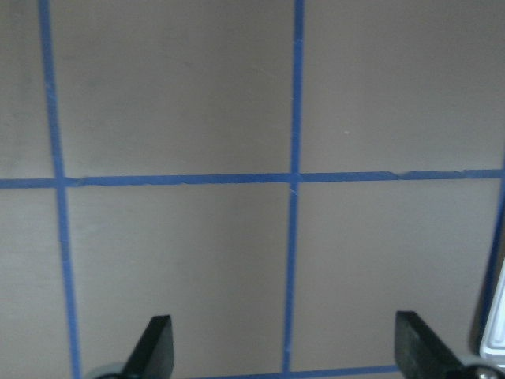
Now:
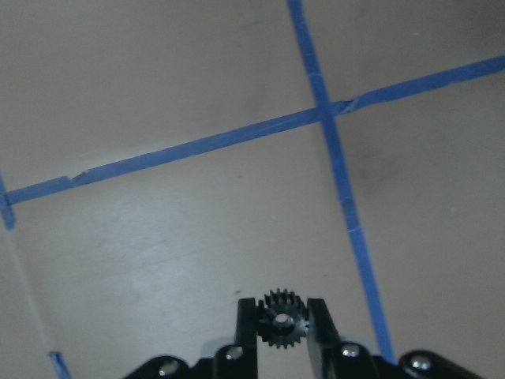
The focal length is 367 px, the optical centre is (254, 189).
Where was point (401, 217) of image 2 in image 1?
[102, 261]
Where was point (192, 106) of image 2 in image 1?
out of view
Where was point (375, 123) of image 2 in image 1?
[94, 197]
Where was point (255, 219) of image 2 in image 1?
[0, 242]
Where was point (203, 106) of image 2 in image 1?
out of view
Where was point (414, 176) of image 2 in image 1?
[115, 237]
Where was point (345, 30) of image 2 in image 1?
[82, 132]
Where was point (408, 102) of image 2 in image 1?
[117, 189]
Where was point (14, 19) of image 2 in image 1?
out of view
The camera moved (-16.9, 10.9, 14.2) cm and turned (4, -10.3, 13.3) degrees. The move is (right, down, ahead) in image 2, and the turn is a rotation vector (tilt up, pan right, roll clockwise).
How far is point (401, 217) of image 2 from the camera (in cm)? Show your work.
Same point in image 1: (102, 261)
Lens distortion: small
With the camera's turn undone = (102, 261) rotated by (-4, 10.3, -13.3) degrees = (194, 308)
Disparity in x = 194 - 401 = -207 px
Pixels from centre = 194 - 254 = -60 px
Depth = (focal length * move right - pixels from centre * move ahead) / disparity = (367 * (-16.9) - (-60) * 14.2) / (-207) = (-6202.3 - (-852)) / (-207) = -5350.3 / (-207) = 25.8 cm
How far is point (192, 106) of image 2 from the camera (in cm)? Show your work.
Same point in image 1: out of view, so can't triangulate
Depth ~ 25.8 cm
